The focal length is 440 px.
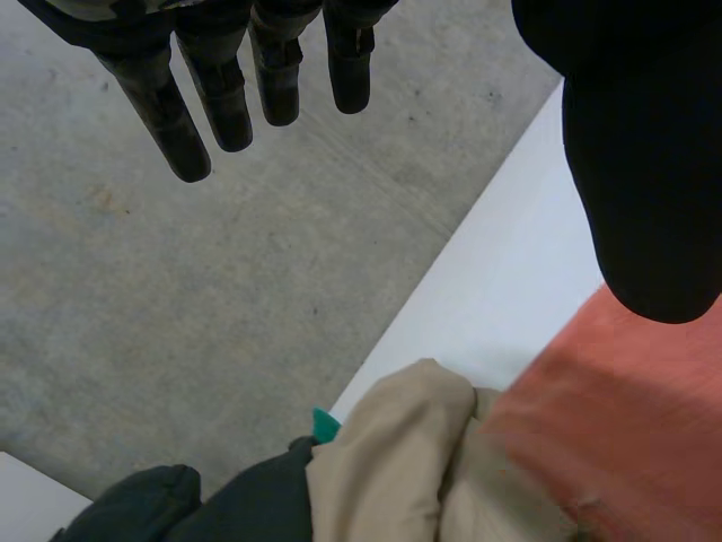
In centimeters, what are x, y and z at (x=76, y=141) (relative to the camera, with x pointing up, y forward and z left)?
(16.9, 55.6, 36.2)

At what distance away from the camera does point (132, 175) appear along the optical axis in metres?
0.570

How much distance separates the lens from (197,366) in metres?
0.592

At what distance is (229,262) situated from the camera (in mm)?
598

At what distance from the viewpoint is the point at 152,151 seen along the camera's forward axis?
57.5cm

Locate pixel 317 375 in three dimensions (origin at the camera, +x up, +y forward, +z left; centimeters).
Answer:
(-14.2, 62.6, 6.3)

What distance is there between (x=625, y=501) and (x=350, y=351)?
18.39 inches

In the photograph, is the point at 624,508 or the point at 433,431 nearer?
the point at 624,508

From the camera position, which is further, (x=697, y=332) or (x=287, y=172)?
(x=287, y=172)

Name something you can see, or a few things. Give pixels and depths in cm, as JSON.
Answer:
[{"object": "towel", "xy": [632, 429], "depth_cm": 20.5}, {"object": "beige garment", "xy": [395, 463], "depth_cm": 27.0}]

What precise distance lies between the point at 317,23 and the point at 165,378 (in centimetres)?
53.0

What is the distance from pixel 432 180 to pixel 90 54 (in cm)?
48.1

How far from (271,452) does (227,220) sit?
32.5 cm

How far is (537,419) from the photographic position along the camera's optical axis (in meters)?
0.250

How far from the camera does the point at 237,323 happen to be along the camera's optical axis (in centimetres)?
60.2

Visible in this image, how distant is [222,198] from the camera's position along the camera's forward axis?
594mm

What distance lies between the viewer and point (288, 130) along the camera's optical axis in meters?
0.611

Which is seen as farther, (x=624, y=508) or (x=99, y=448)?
(x=99, y=448)
